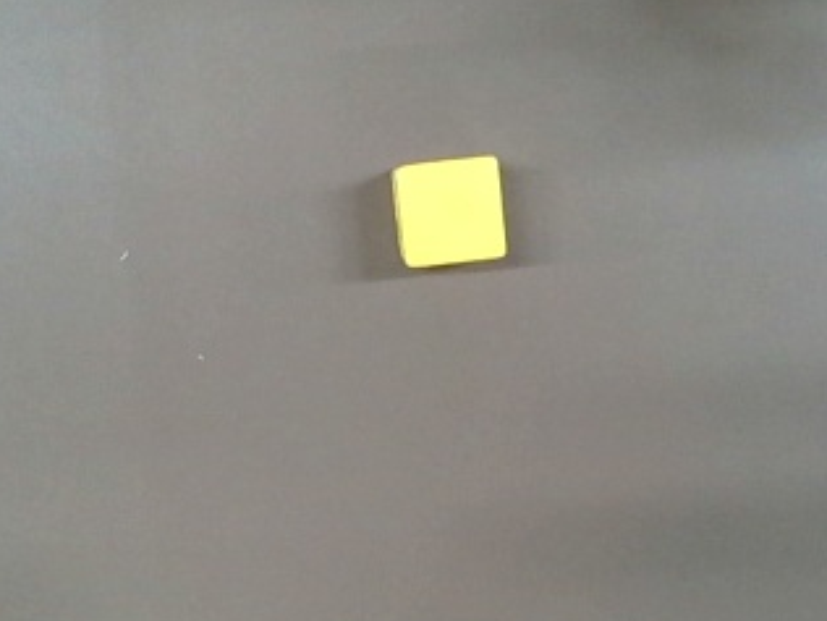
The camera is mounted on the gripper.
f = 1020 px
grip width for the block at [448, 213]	2 inches
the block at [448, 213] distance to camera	19 inches
